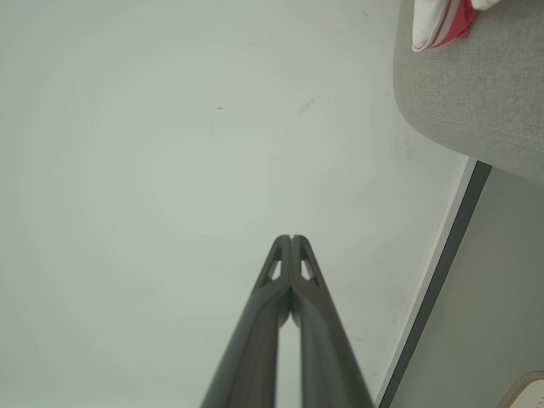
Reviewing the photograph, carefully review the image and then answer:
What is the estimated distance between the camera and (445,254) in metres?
0.666

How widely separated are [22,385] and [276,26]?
4.177ft

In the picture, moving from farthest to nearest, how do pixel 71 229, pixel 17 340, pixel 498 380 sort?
pixel 17 340
pixel 71 229
pixel 498 380

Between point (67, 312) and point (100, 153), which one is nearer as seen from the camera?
point (100, 153)

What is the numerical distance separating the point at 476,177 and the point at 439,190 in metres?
0.084

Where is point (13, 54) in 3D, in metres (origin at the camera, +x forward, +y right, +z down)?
(0.518, -0.460, -0.266)

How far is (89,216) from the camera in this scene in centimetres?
63.8

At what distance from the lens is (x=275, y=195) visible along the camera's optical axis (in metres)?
0.618

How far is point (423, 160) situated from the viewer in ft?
1.918

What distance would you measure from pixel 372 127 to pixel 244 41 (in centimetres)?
28.9

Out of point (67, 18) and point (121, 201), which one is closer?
point (67, 18)

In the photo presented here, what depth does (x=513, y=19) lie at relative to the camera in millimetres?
170

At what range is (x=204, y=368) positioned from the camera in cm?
82.7

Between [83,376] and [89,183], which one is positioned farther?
[83,376]

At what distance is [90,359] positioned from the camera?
813 millimetres

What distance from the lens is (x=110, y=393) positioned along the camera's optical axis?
0.878 metres

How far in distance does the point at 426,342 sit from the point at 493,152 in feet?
2.395

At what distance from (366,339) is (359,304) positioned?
0.147m

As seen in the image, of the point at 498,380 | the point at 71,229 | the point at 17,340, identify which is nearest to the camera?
the point at 498,380

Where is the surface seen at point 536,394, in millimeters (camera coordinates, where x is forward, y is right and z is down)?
(306, 360, 258)

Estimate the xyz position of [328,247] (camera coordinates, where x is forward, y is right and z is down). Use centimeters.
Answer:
(66.8, 13.9, 10.9)

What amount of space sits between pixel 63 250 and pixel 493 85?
2.751 ft

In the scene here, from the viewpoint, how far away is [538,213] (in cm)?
45.9
